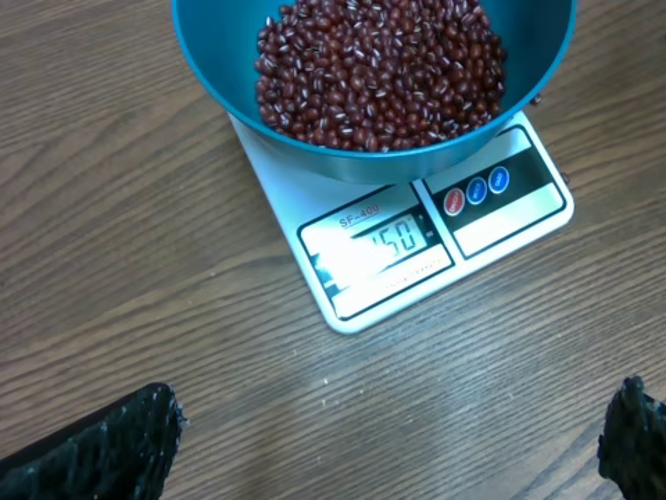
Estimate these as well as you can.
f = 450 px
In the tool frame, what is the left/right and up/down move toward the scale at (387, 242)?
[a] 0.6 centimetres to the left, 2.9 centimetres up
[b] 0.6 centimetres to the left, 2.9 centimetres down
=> [b] 0.6 centimetres to the left, 2.9 centimetres down
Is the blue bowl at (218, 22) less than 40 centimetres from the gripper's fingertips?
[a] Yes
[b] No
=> [a] Yes
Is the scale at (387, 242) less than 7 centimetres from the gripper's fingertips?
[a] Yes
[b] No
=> [b] No
